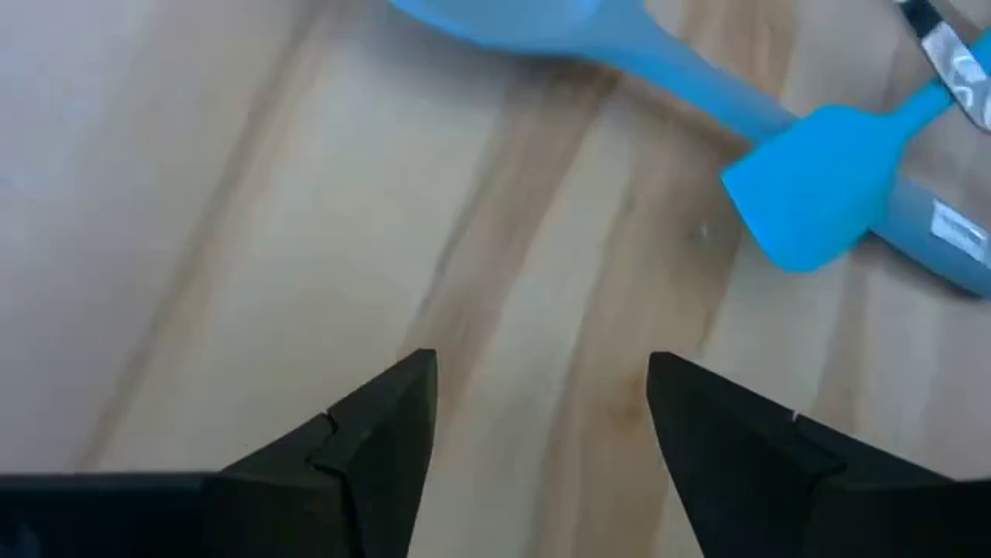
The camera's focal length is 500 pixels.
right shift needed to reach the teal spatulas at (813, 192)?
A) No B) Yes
B
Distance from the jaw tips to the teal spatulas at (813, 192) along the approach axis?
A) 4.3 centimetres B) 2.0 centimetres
A
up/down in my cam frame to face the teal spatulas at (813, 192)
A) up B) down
A
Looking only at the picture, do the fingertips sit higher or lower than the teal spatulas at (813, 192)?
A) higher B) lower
B
